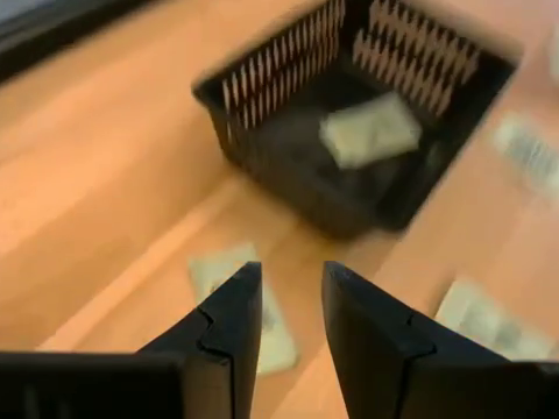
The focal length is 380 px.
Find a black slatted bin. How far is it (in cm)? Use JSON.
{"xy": [365, 48], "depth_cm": 25.7}
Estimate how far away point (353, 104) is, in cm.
24.7
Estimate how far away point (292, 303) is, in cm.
18.4
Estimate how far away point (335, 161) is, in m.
0.224
